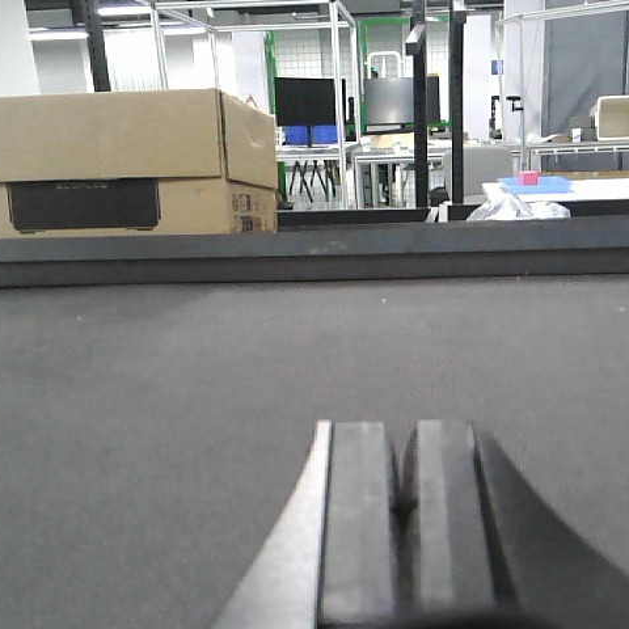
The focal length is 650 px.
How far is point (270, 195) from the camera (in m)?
1.18
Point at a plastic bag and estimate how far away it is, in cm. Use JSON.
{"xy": [520, 209], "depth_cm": 166.1}
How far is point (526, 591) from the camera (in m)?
0.07
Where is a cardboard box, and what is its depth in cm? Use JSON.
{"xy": [109, 163], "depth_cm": 97.9}
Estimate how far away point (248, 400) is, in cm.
58.2
